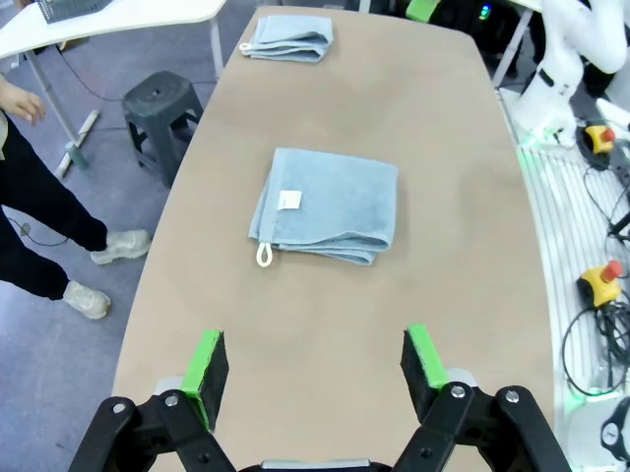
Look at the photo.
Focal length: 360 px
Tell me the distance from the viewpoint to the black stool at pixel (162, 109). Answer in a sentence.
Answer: From where the picture was taken, the black stool at pixel (162, 109) is about 124.1 centimetres away.
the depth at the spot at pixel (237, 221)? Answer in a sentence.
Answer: The z-distance from the camera to the spot at pixel (237, 221) is 50.0 centimetres.
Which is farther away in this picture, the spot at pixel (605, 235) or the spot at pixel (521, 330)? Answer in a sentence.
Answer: Of the spot at pixel (605, 235) and the spot at pixel (521, 330), the one farther from the camera is the spot at pixel (605, 235).
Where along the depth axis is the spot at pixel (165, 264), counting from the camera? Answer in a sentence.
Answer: The camera is separated from the spot at pixel (165, 264) by 46.5 centimetres.
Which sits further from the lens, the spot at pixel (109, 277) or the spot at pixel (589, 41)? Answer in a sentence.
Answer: Out of the spot at pixel (589, 41) and the spot at pixel (109, 277), the one further from the camera is the spot at pixel (109, 277).
